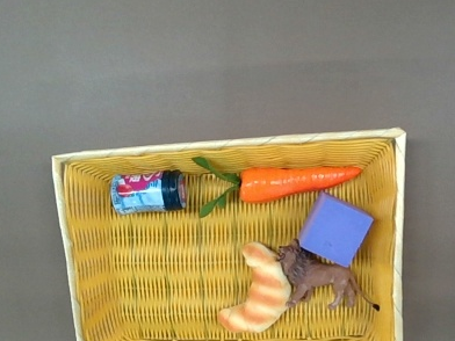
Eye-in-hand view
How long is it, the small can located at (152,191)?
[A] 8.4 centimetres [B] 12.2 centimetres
[A] 8.4 centimetres
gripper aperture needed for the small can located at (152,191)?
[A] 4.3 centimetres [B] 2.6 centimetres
[A] 4.3 centimetres
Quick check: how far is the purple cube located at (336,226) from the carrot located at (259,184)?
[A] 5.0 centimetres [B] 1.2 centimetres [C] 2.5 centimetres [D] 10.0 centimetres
[D] 10.0 centimetres
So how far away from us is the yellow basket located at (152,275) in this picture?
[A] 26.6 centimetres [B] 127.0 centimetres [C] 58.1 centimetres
[C] 58.1 centimetres
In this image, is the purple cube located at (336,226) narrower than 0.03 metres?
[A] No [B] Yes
[A] No
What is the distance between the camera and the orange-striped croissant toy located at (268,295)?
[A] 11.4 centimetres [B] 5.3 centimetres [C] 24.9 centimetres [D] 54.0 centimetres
[D] 54.0 centimetres
